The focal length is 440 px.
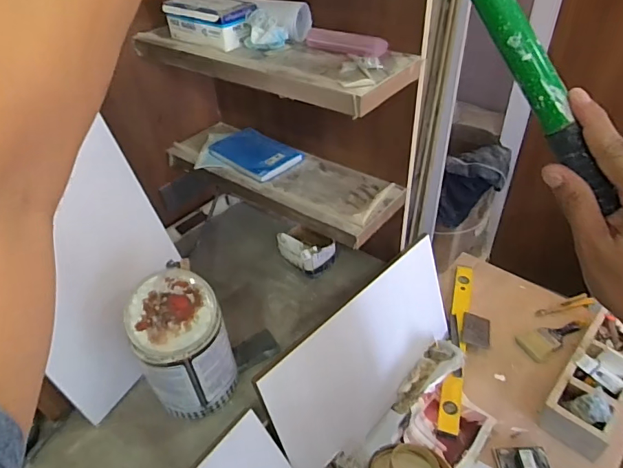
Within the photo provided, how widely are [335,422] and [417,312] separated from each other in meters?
0.370

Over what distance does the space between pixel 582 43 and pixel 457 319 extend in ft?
3.392

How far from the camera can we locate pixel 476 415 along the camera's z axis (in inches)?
43.16

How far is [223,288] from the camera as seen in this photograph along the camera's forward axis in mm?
1153

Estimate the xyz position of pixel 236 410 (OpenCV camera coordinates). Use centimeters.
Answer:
(-15.1, 35.4, 88.8)

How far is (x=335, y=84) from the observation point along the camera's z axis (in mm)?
724

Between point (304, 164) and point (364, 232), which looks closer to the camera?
point (364, 232)

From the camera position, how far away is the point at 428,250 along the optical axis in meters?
1.175

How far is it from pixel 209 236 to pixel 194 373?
22.29 inches

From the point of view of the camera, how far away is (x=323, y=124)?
1.084m

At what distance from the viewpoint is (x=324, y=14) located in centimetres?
89.4

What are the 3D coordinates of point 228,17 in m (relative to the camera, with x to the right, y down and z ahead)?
(-0.162, -0.422, 0.863)

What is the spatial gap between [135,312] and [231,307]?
0.351 meters

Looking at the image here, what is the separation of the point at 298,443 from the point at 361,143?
0.683 metres

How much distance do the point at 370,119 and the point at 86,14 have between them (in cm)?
81.2

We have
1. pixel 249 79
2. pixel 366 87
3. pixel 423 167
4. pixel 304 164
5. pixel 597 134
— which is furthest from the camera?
pixel 423 167

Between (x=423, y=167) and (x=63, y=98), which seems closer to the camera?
(x=63, y=98)

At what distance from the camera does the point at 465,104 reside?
2189mm

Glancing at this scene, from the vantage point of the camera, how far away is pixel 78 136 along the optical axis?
240mm

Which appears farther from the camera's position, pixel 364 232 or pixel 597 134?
pixel 364 232

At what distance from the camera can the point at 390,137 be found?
0.957 m

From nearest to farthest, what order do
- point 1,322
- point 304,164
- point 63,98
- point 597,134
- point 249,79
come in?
point 1,322 → point 63,98 → point 597,134 → point 249,79 → point 304,164

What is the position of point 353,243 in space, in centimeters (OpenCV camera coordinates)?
(8.5, 1.9, 90.0)
